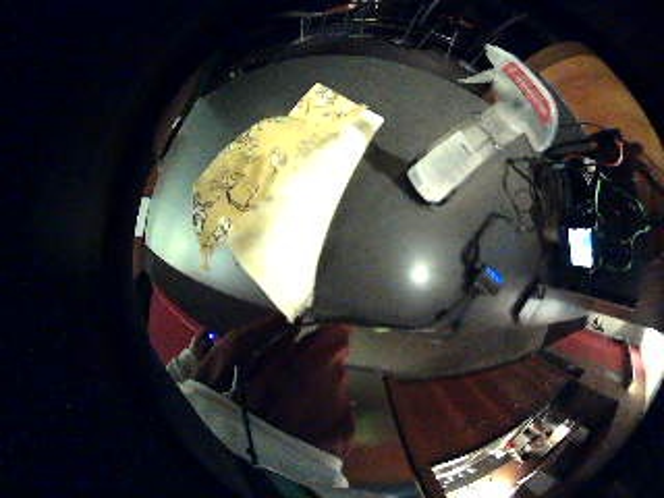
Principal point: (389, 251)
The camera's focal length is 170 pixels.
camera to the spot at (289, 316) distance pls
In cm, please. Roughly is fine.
24 centimetres.
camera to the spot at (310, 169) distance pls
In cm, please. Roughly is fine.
22 centimetres.
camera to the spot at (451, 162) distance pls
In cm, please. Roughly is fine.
17 centimetres.
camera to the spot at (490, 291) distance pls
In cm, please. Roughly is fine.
30 centimetres.
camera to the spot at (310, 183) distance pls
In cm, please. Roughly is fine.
22 centimetres.
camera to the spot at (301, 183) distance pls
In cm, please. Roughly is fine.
22 centimetres.
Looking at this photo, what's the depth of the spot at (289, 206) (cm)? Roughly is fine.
Roughly 22 centimetres from the viewpoint.
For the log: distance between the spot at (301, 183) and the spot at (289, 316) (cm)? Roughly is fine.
About 21 centimetres.
